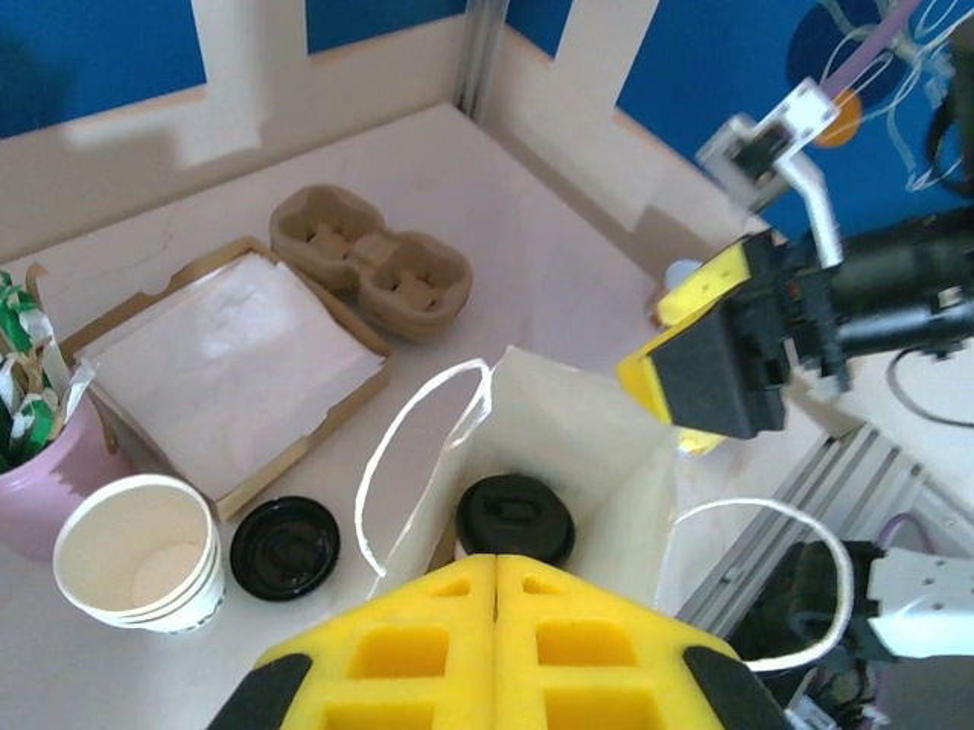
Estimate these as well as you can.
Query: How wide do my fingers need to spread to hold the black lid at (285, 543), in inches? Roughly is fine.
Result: ~3 in.
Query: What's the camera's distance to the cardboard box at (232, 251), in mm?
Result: ~621 mm.
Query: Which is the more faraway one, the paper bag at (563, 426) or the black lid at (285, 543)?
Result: The black lid.
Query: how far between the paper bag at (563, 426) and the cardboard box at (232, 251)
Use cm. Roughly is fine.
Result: ~42 cm.
